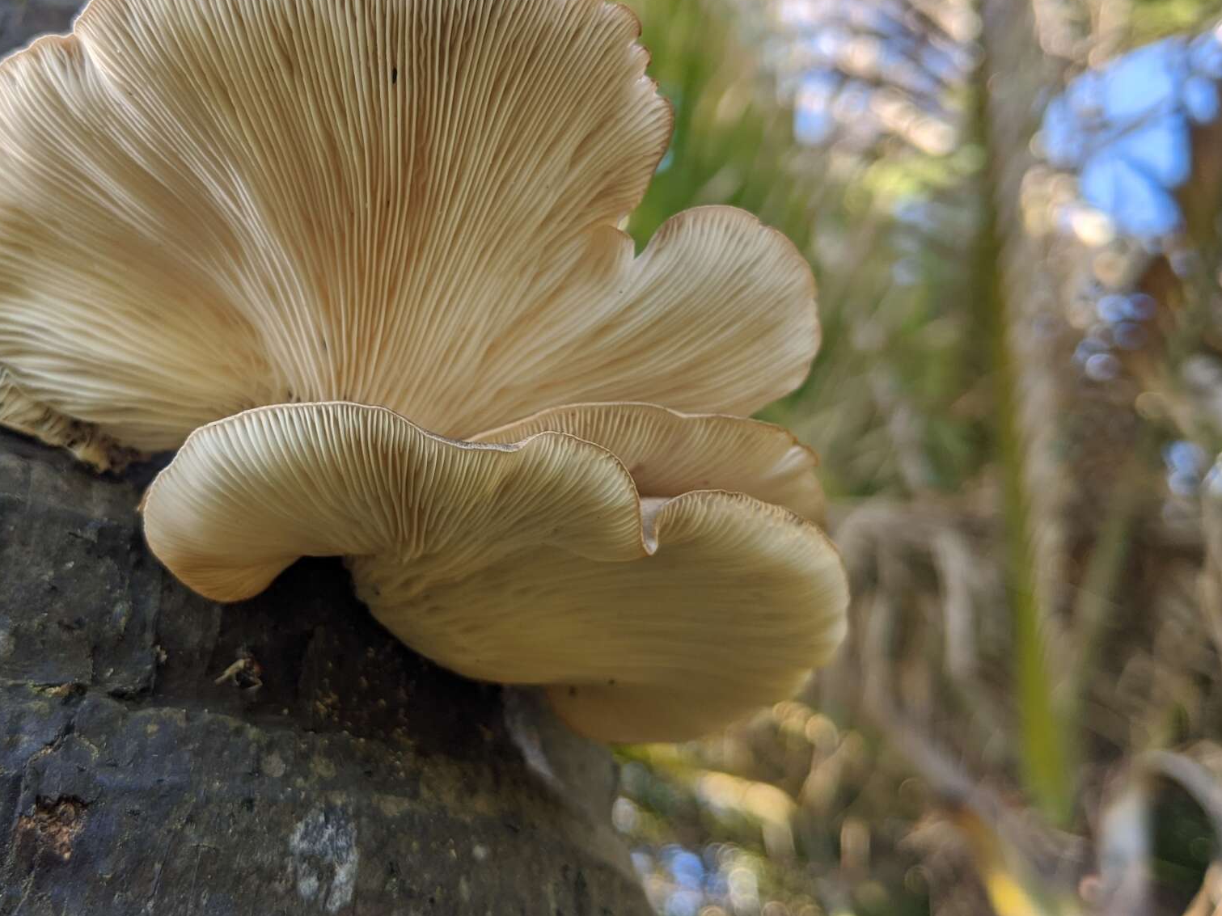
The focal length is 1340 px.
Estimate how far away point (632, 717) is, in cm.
24.6
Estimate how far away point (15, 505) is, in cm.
19.0
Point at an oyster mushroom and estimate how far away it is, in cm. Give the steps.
Pixel: (404, 316)
Opposite edges: (6, 58), (842, 608)
Span in pixels = sqrt((842 - 6)**2 + (608 - 58)**2) = 1001 px
Real span ~ 15.0 cm
Distance from the camera = focal length * real span / span in pixels = 1340 * 15.0 / 1001 = 20.1 cm
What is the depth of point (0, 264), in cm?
20.5
